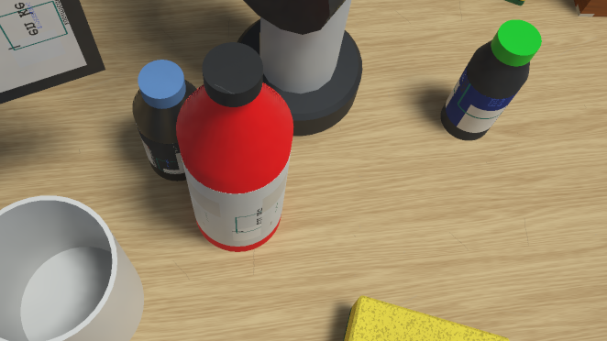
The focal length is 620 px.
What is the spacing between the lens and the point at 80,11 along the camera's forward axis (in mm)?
310

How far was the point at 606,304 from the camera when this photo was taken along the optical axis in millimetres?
480

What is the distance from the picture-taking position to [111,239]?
1.191 ft

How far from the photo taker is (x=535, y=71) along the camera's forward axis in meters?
0.563

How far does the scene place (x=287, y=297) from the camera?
1.514ft

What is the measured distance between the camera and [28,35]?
308 mm

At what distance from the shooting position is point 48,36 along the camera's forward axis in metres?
0.315

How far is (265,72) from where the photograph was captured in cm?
49.3

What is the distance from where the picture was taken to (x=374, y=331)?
41.9 cm
